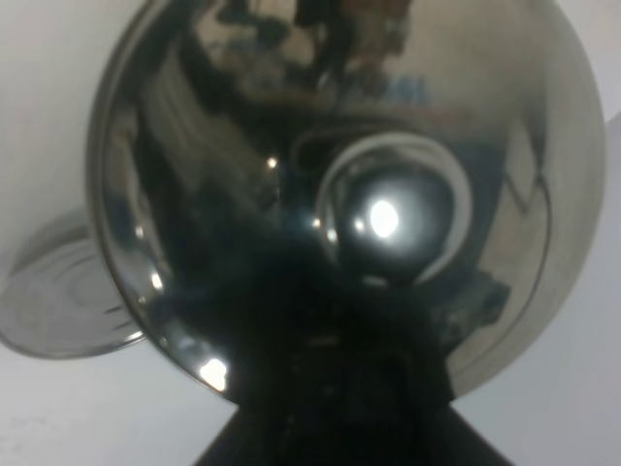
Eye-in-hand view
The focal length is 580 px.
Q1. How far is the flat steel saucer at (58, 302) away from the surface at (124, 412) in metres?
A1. distance from the flat steel saucer at (58, 302) to the surface at (124, 412) is roughly 0.147m

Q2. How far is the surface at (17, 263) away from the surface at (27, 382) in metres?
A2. distance from the surface at (17, 263) to the surface at (27, 382) is roughly 0.100m

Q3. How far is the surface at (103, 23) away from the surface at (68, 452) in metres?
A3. distance from the surface at (103, 23) to the surface at (68, 452) is roughly 0.319m

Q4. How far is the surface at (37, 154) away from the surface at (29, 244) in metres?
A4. distance from the surface at (37, 154) to the surface at (29, 244) is roughly 0.048m

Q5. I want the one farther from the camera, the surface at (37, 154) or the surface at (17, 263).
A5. Between the surface at (17, 263) and the surface at (37, 154), the one that lies farther from the camera is the surface at (17, 263).

